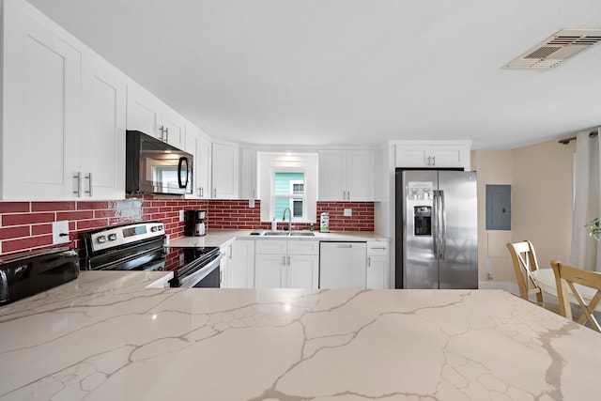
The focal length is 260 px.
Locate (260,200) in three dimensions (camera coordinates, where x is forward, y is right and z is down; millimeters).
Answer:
(4004, -611, 0)

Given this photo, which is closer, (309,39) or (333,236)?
(309,39)

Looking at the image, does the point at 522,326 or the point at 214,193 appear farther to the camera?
the point at 214,193

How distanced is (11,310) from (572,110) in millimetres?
3815

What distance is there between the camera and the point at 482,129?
283 cm

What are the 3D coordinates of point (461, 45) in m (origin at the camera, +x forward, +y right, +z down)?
(1.35, 0.83, -0.80)

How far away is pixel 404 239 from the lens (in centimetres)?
308

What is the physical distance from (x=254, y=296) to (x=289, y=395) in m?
0.55

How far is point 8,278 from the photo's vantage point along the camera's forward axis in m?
1.00

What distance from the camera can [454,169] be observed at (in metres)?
3.34

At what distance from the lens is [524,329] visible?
0.80 metres

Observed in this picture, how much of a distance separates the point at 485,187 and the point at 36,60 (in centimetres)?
485

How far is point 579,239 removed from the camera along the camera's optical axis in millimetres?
2916

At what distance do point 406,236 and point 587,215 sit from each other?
6.30 ft

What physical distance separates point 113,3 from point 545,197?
476 centimetres

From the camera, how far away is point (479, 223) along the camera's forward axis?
3959 mm

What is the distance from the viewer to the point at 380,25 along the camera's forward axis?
1202 mm

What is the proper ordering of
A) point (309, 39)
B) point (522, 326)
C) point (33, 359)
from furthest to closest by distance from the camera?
point (309, 39) > point (522, 326) > point (33, 359)

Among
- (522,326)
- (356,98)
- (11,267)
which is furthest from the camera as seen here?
(356,98)

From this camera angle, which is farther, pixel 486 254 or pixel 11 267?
pixel 486 254

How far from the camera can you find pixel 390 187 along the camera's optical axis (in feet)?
11.0

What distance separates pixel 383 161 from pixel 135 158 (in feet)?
9.49

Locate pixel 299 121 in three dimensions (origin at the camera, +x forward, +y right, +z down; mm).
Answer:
(2619, -14, -790)
